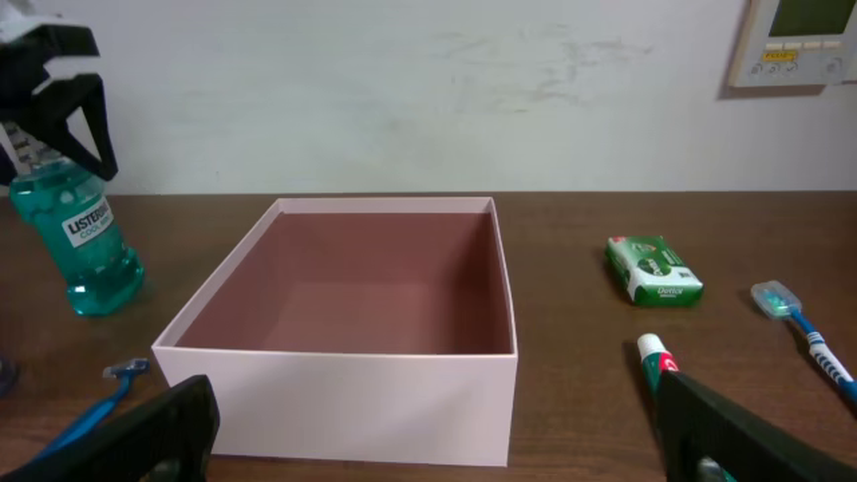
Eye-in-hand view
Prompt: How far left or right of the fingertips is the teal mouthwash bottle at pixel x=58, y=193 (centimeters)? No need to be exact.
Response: Left 30 centimeters

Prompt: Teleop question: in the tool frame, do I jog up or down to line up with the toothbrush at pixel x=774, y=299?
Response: Down

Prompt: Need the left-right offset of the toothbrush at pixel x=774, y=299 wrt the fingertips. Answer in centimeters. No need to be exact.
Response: Right 30 centimeters

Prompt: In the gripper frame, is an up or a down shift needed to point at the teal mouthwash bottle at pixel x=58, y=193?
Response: Down

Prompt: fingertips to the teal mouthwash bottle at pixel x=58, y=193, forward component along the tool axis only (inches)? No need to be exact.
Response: Roughly 10 inches

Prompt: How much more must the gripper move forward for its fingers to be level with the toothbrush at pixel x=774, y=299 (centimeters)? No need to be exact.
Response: Roughly 25 centimeters

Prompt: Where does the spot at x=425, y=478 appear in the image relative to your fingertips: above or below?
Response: Below

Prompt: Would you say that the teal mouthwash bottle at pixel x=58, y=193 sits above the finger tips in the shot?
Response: Yes

